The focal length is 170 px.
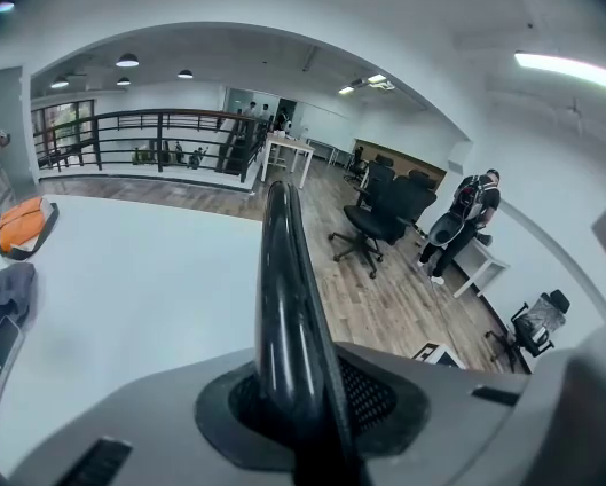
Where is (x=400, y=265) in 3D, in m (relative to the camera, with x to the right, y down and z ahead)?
(1.253, 0.275, 2.034)

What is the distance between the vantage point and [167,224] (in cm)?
36.0

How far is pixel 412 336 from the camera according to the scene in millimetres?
1171

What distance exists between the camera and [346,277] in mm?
1555

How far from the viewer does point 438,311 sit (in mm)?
1508

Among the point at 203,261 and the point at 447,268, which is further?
the point at 447,268

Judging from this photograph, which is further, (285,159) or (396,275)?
(285,159)

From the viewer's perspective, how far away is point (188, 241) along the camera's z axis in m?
0.342

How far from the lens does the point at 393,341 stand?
43.45 inches

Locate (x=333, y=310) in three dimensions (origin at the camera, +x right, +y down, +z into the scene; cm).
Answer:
(23.1, 50.0, 121.9)

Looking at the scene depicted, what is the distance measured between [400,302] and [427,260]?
3.751ft

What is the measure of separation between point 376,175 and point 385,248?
1121 mm

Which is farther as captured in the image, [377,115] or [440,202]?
[377,115]

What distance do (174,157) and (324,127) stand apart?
200.68 inches

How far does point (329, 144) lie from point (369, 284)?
6149 millimetres

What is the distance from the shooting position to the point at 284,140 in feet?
9.909

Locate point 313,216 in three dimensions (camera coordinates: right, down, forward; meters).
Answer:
(0.145, -0.381, 2.423)

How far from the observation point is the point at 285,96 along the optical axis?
16.657ft

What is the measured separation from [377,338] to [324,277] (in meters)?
0.652

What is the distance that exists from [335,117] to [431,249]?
582.1cm

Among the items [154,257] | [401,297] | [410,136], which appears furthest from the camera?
[410,136]

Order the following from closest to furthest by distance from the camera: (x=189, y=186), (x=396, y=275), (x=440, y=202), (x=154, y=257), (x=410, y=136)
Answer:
(x=154, y=257) → (x=396, y=275) → (x=189, y=186) → (x=440, y=202) → (x=410, y=136)

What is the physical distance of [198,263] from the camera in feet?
1.028
